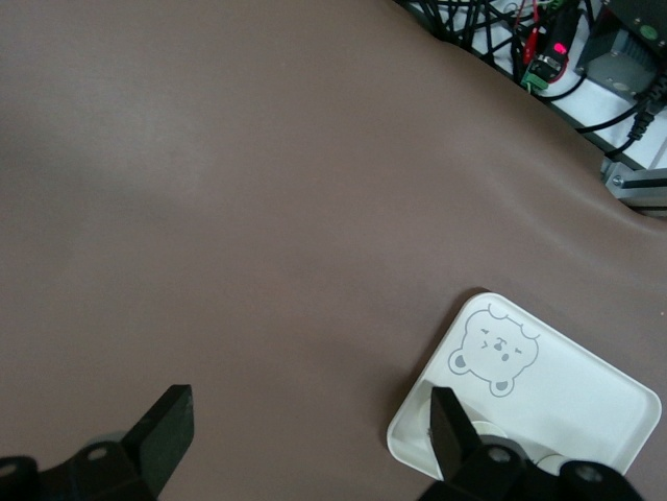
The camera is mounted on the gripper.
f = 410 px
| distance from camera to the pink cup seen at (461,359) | Not in frame. |
| pixel of the tray | (594,402) |
